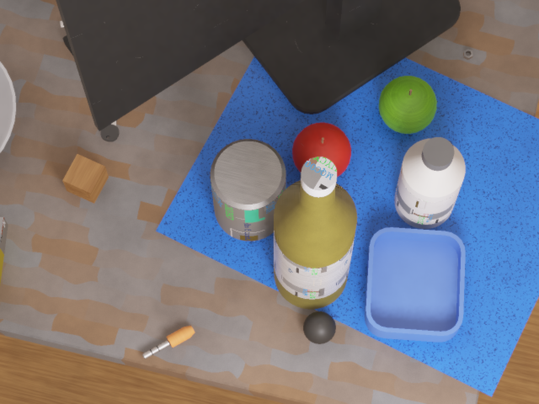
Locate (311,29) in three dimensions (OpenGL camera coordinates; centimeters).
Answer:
(4.5, 18.7, -158.4)

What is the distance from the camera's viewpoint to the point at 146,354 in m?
1.469

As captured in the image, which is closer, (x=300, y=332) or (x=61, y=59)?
(x=300, y=332)

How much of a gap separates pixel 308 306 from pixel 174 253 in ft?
0.494

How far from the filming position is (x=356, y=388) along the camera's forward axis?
1467 mm

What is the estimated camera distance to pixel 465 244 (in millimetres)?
1514

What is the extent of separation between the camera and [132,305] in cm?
149.6

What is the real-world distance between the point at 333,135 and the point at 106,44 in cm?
29.6

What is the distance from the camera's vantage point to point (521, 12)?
1601 mm

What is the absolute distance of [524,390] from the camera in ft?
6.834

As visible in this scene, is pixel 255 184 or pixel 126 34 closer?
pixel 126 34

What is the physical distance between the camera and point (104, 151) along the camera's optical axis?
1550 mm

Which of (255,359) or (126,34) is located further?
(255,359)

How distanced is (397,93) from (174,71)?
236 mm

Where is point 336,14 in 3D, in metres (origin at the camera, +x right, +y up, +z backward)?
(0.070, 0.196, -1.532)

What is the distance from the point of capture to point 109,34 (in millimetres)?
1289

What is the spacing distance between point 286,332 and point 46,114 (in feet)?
1.150
